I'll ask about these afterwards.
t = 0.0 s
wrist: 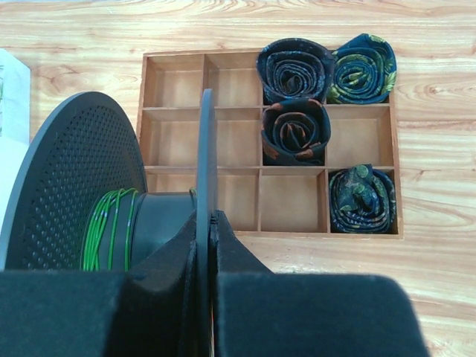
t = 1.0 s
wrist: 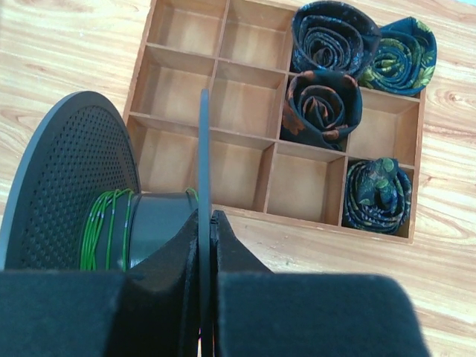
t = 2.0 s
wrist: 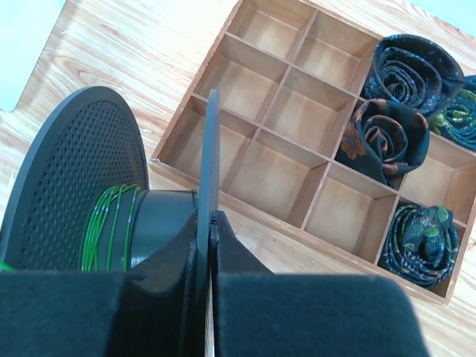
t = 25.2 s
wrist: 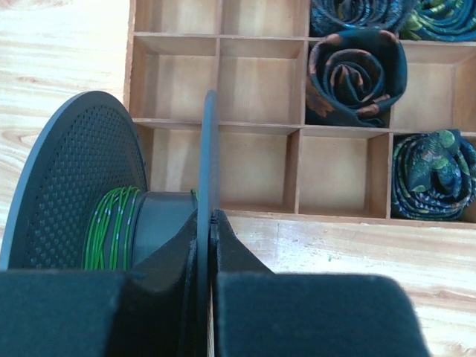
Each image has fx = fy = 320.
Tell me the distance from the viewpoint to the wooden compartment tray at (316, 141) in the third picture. It's roughly 15.8 inches from the lens.
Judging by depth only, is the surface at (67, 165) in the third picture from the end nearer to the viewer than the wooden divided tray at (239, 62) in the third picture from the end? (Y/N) Y
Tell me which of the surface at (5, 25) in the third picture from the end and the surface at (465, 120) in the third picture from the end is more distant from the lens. The surface at (465, 120) in the third picture from the end, by depth.
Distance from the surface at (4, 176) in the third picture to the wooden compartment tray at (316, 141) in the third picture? Roughly 14.4 inches in a straight line.
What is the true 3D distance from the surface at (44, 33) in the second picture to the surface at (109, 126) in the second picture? The distance is about 12.5 inches.
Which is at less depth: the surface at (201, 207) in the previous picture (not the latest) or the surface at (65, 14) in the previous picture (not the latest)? The surface at (201, 207) in the previous picture (not the latest) is the nearer one.
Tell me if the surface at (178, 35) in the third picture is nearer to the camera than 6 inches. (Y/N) N
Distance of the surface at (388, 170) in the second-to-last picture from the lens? Around 13.4 inches.
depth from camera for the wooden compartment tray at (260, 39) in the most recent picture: Its depth is about 12.0 inches.
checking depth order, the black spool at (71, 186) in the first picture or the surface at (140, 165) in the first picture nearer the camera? The closer one is the black spool at (71, 186) in the first picture.
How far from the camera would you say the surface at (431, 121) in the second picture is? Somewhere near 17.6 inches.
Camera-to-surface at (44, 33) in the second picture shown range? About 15.5 inches.
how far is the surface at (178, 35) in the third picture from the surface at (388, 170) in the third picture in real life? That's roughly 11.8 inches.
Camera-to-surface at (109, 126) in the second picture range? 7.1 inches or so.
